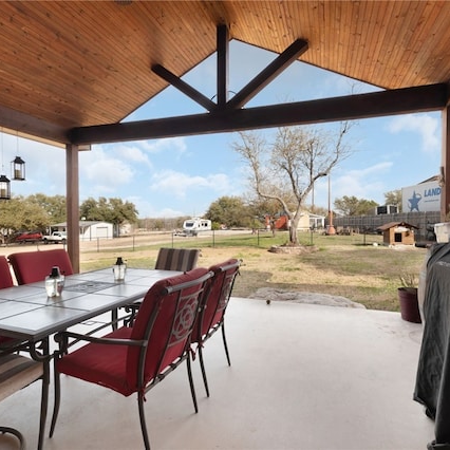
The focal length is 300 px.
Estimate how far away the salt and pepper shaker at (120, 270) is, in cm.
275.6
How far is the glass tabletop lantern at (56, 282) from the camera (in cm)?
213.7
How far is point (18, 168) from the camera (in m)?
4.105
